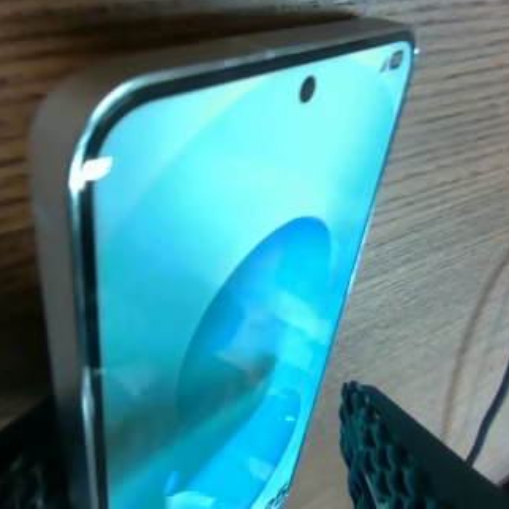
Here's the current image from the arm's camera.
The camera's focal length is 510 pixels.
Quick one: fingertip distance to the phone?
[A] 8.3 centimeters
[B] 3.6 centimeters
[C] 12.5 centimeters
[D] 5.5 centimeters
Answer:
D
